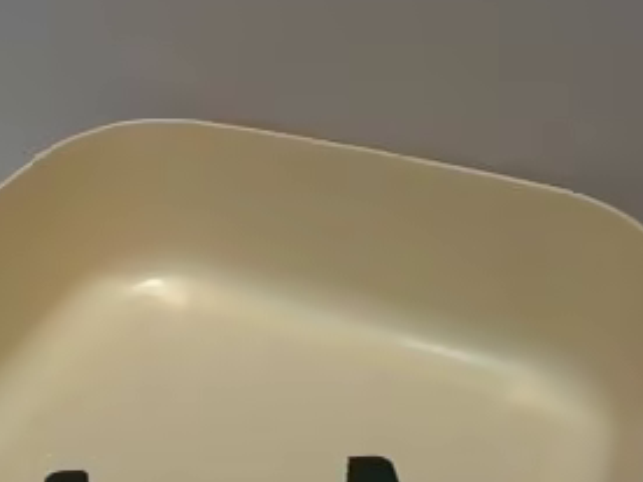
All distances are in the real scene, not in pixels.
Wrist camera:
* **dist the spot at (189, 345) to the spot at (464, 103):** 15.3 centimetres
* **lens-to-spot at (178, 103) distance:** 39.8 centimetres
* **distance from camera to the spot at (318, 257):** 39.4 centimetres
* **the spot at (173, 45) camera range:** 38.1 centimetres
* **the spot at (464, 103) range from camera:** 35.0 centimetres
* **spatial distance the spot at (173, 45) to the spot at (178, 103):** 2.7 centimetres
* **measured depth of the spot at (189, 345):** 39.6 centimetres
